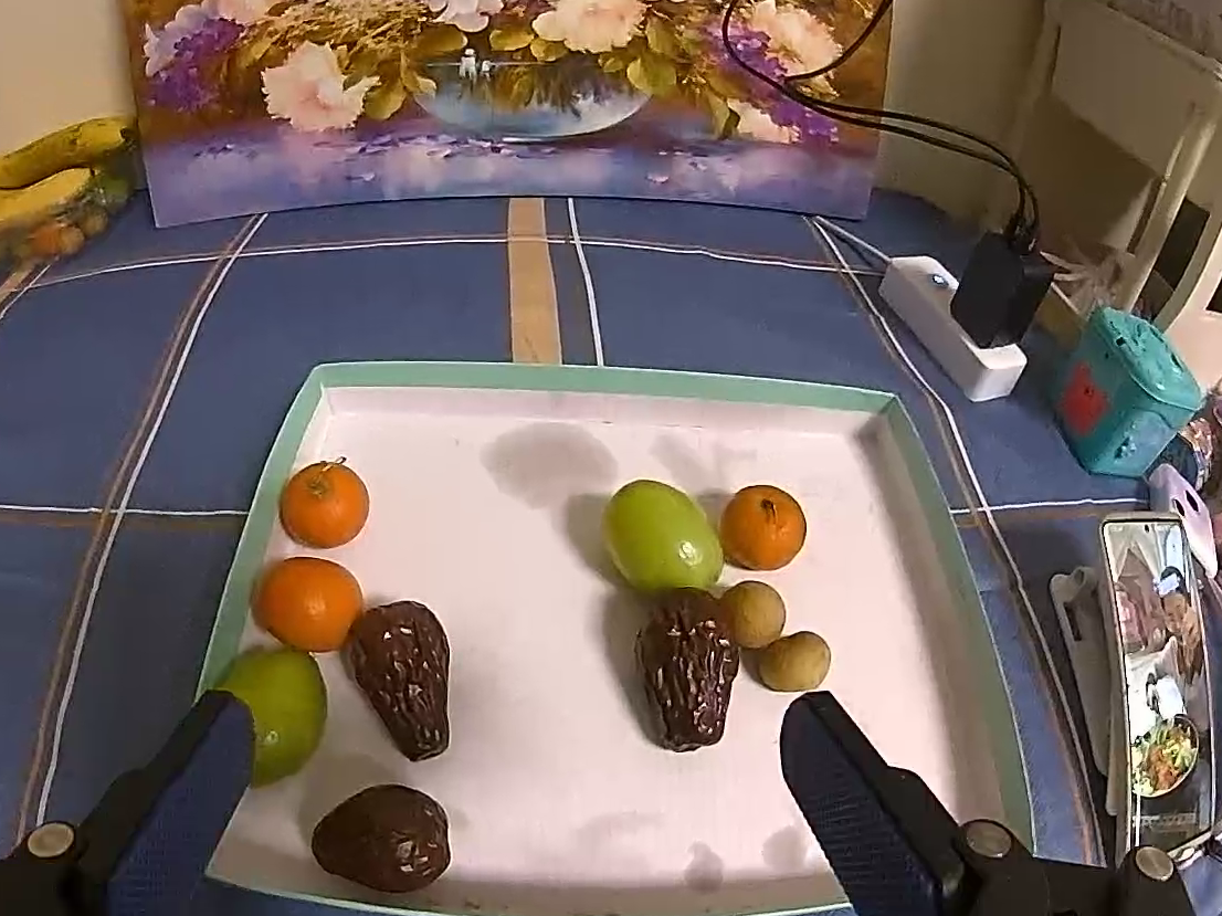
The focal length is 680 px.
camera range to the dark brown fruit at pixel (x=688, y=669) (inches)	8.5
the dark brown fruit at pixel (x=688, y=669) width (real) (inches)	1.4
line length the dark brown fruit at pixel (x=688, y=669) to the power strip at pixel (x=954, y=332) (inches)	11.9
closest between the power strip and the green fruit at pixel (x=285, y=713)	green fruit
